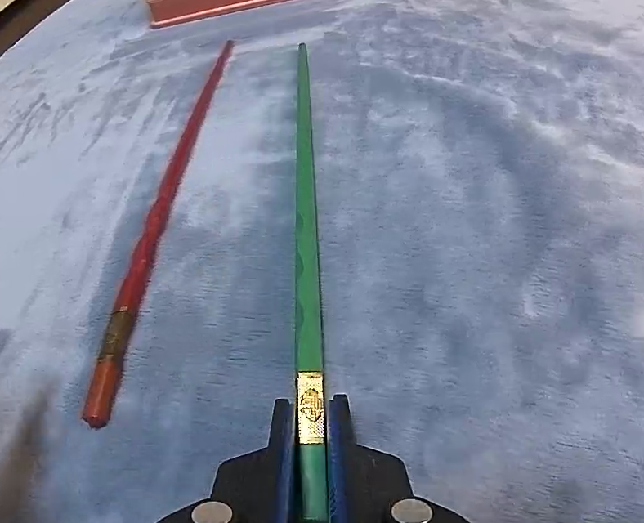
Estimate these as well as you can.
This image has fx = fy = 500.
Q: From where the camera stands, is the green chopstick near 307,225 or the spot at pixel 66,135 closer?
A: green chopstick near 307,225
Q: depth check: the spot at pixel 471,471 beyond the spot at pixel 128,98? Yes or no?
A: no
Q: Not the pixel distance, the real one: how far is the spot at pixel 128,98 from the green chopstick near 307,225? Give it in centimeters. Just the number.
A: 17.2
Q: Tell me how far into the scene the spot at pixel 87,262 sits, measured from the camera. Give it in centimeters. Just the number.
A: 18.2
Q: Distance of the spot at pixel 455,279 from the lens? Give it in centimeters. Just the number.
A: 14.4
Q: Now find how far the spot at pixel 471,471 is from the spot at pixel 448,155. Give it in centimeters. Just the number.
A: 11.4
